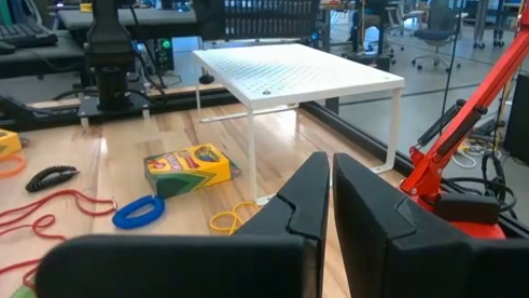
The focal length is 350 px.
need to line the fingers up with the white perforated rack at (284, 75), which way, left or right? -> Left, that's it.
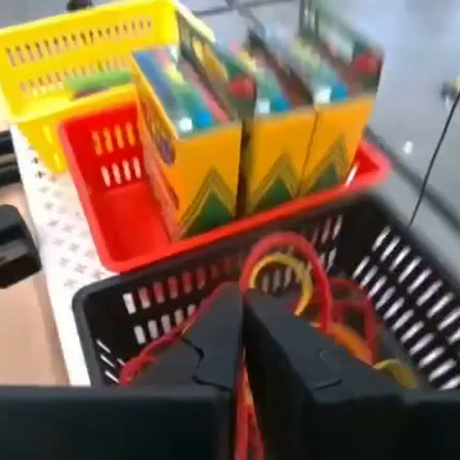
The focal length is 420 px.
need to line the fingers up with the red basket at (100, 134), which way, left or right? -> Left, that's it.
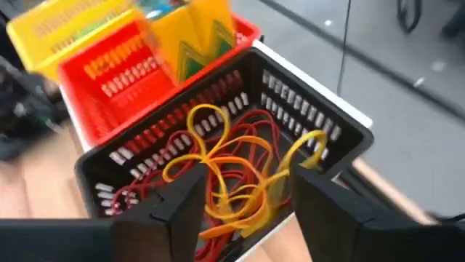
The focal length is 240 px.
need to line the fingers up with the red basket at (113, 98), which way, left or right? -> Left, that's it.
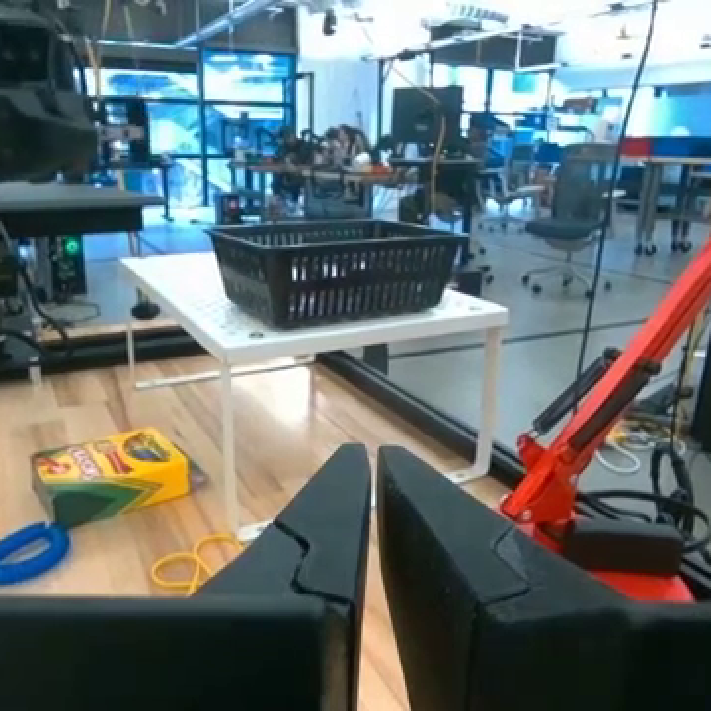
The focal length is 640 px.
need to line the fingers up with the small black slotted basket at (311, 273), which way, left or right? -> Left, that's it.
